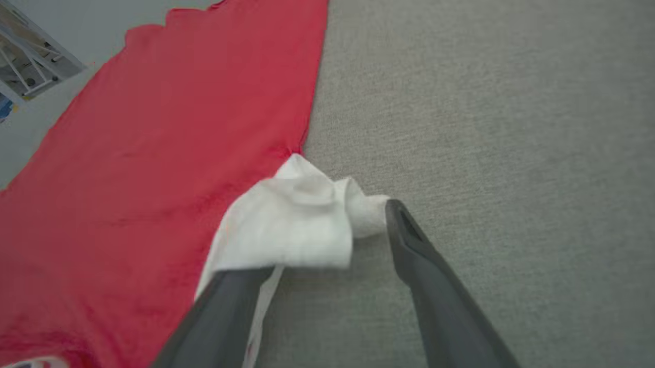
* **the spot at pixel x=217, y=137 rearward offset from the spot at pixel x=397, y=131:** 3.8 centimeters
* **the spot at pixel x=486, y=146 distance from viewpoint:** 13.1 centimeters
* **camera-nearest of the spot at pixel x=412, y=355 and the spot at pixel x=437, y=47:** The spot at pixel x=412, y=355
